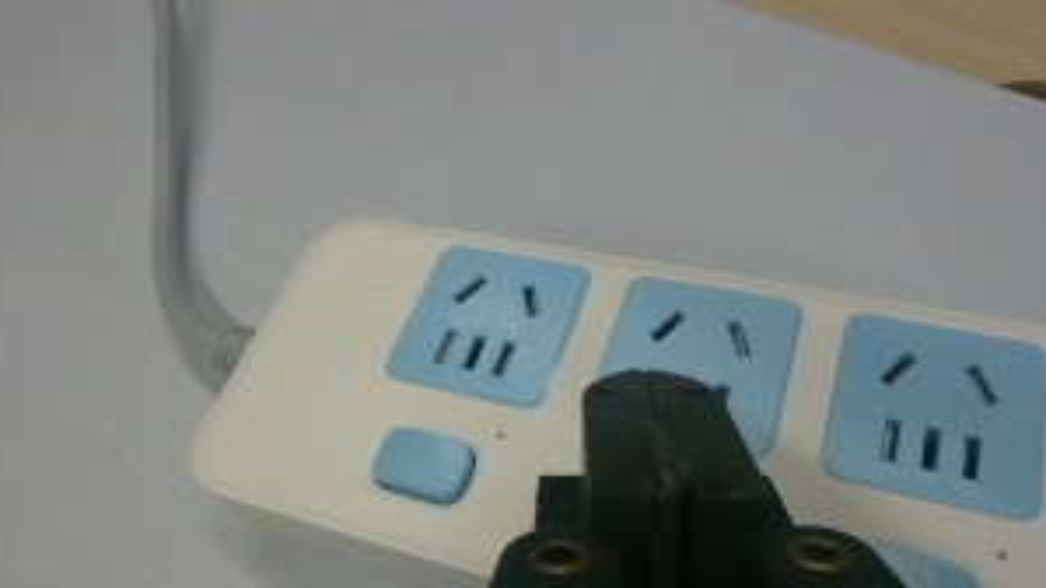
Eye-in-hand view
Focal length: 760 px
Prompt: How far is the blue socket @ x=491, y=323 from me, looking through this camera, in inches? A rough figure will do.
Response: 6 inches

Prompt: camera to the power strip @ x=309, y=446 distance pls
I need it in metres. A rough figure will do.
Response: 0.14 metres

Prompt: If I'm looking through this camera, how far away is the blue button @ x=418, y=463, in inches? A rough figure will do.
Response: 5 inches

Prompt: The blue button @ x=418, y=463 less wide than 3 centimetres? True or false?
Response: true

